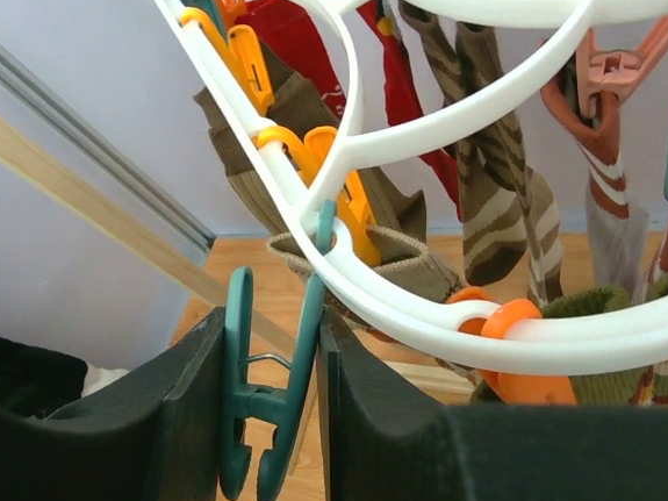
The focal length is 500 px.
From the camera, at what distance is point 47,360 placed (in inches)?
22.15

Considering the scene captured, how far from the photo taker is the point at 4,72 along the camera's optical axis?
0.636m

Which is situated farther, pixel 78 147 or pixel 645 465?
pixel 78 147

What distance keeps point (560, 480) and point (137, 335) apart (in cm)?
87.1

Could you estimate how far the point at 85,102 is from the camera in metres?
0.686

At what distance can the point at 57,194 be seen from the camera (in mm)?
364

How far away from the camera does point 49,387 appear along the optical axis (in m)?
0.548

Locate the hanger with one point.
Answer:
(526, 88)

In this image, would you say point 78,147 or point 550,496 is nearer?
point 550,496

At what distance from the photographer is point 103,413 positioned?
0.068m

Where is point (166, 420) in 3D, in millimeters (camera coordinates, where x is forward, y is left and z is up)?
(70, 24, -25)

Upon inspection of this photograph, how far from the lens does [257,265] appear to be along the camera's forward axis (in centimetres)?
82.0

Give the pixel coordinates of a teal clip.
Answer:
[270,413]

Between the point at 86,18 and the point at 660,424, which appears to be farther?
the point at 86,18

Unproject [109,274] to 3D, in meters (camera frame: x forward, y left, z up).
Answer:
(0.781, 0.364, -0.040)

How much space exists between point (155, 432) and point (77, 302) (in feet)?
2.516

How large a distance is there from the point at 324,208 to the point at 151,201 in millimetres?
787

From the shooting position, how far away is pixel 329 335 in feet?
0.382

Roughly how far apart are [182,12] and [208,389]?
0.392 ft
